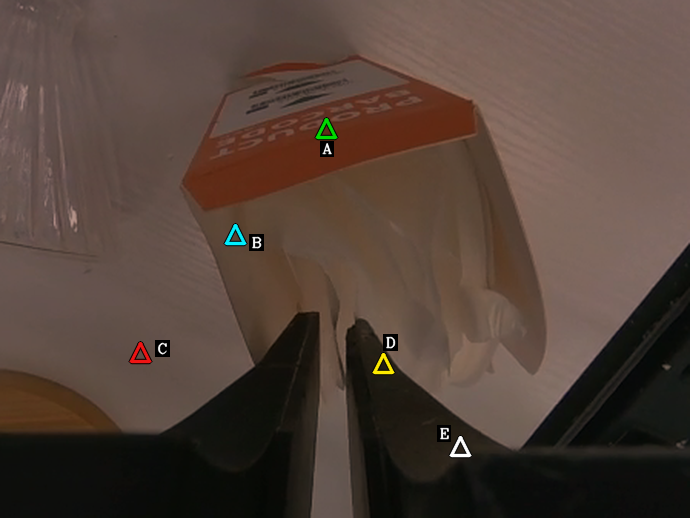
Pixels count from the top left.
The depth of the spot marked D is 111 mm.
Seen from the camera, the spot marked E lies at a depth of 75 mm.
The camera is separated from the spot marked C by 265 mm.
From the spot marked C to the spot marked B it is 144 mm.
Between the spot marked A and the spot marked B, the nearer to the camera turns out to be the spot marked A.
